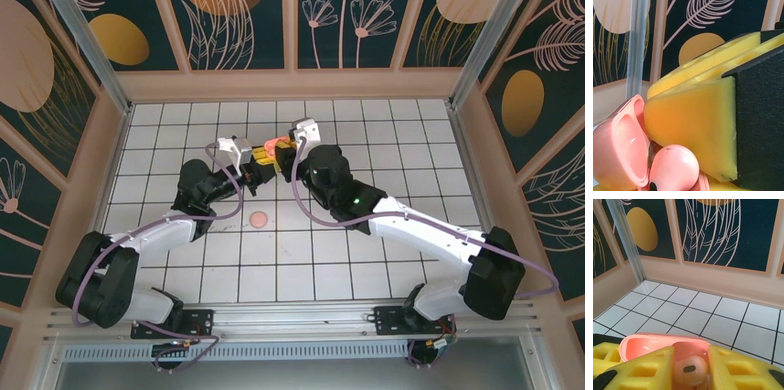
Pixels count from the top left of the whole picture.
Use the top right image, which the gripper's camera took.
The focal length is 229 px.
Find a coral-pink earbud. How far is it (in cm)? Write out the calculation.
Pixel: (673, 173)
Edge pixels: (649, 173), (698, 173)
Span in pixels = 698 - 649 = 49 px
Physical span ~ 1.5 cm
Distance from the camera = focal length * physical span / span in pixels = 229 * 1.5 / 49 = 7.0 cm
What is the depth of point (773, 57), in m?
0.063
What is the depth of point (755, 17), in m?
0.650
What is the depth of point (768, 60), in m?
0.063
